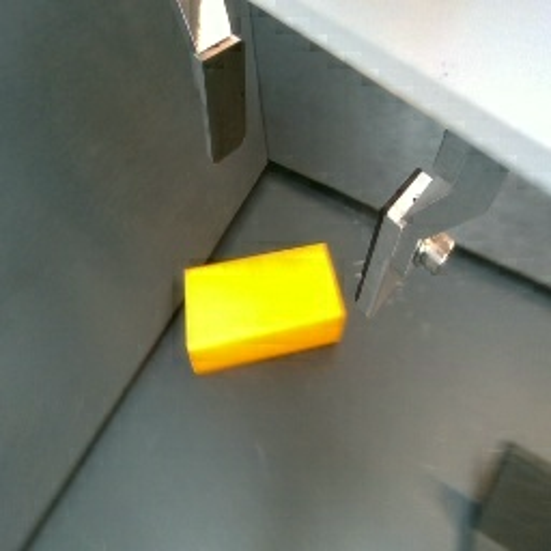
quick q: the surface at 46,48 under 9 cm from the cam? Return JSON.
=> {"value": false}
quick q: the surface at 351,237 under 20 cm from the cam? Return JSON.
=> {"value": false}
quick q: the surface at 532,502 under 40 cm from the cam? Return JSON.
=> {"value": true}
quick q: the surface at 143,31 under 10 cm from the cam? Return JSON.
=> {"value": false}
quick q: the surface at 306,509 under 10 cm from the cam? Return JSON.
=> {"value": false}
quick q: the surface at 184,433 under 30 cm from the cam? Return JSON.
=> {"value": true}
